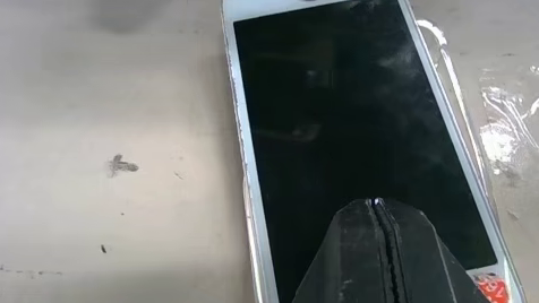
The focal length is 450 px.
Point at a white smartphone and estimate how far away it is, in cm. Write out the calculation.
Position in the image: (345, 118)
Endpoints: (245, 171), (463, 145)
Apparent size = sqrt((463 - 245)**2 + (171 - 145)**2) = 220 px
True size ~ 5.8 cm
Distance from the camera = focal length * true size / apparent size = 450 * 5.8 / 220 = 11.9 cm
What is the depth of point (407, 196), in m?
0.11
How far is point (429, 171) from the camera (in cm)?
11.4
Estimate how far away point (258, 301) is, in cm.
10.1
